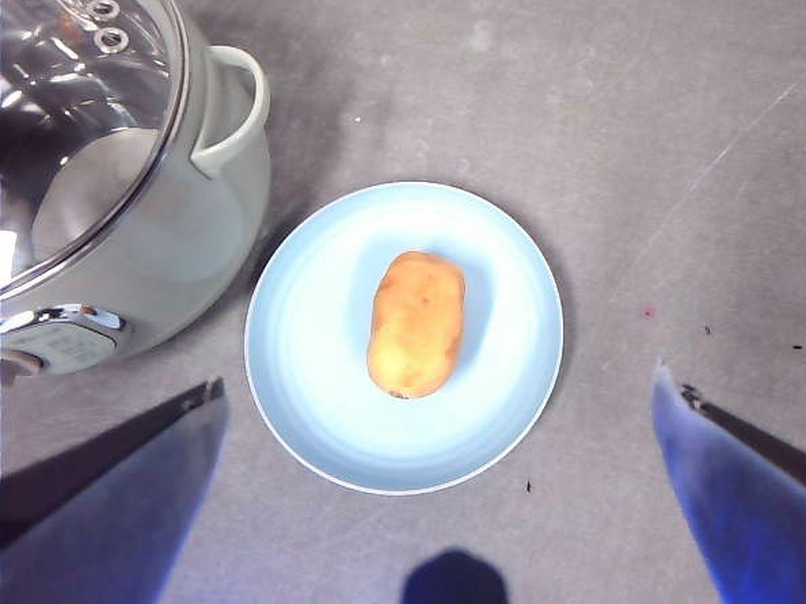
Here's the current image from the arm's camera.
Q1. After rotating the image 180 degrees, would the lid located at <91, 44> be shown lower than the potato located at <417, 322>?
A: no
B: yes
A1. B

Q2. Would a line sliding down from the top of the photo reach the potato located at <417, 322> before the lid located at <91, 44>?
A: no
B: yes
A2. A

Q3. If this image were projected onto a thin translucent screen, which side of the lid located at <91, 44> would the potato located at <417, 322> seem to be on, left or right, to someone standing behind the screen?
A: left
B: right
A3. A

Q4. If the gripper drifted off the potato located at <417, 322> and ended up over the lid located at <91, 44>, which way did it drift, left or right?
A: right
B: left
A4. B

